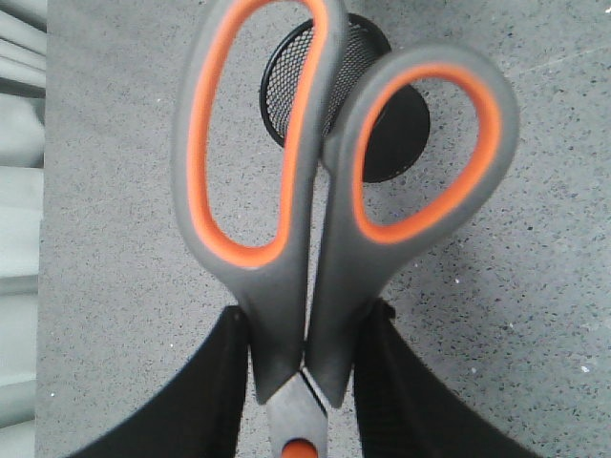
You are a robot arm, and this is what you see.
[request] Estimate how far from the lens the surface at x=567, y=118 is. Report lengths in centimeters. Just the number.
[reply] 30.3
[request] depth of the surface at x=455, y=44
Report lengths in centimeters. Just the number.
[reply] 34.6
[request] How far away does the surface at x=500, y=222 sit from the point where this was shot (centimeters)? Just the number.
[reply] 31.2
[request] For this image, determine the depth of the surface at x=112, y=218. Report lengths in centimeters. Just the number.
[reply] 48.8
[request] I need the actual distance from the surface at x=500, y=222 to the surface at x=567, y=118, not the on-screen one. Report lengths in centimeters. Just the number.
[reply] 7.7
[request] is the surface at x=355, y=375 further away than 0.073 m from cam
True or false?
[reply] true
